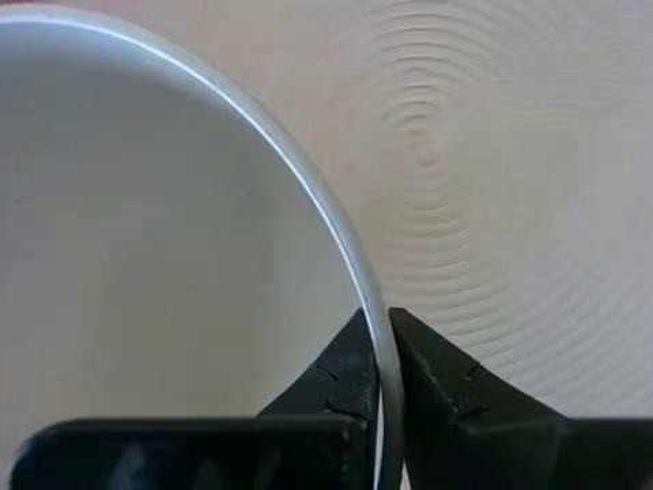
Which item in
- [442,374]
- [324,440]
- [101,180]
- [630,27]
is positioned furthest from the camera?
[630,27]

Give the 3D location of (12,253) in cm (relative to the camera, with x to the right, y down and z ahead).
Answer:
(-9.5, 0.3, 13.6)

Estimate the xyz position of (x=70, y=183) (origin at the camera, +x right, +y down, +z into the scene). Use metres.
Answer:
(-0.075, -0.018, 0.131)

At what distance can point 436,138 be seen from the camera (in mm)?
173

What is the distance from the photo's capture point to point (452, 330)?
0.578 feet

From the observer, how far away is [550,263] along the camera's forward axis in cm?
16.7

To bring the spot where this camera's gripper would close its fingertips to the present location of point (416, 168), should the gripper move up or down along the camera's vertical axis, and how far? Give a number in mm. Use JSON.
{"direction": "up", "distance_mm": 51}

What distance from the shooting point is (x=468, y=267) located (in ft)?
0.568

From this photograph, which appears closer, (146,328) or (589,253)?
(146,328)

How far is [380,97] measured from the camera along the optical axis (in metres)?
0.179

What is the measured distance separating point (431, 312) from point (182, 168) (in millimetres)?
110

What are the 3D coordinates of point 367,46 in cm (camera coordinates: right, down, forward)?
(1.7, -8.1, 18.0)

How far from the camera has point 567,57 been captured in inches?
6.46

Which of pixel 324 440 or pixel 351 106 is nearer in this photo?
pixel 324 440

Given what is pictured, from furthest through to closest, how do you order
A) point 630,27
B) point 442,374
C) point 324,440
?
point 630,27 → point 442,374 → point 324,440

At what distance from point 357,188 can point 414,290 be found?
0.157ft

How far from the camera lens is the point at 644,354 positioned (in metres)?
0.159

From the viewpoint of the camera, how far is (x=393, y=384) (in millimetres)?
79

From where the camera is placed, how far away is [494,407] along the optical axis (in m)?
0.059

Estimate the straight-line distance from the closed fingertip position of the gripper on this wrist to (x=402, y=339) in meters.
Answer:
0.024

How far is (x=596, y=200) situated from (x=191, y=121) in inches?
5.80

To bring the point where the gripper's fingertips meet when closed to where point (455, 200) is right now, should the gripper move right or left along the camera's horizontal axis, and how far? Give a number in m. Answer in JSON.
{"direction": "right", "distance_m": 0.037}

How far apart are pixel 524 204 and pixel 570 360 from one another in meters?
0.062

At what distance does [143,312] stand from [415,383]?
0.320 feet

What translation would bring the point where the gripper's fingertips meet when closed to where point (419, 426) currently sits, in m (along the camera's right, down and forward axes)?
(0.002, 0.011, -0.035)

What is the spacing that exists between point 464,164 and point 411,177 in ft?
0.069

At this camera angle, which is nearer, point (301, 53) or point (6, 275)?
point (6, 275)
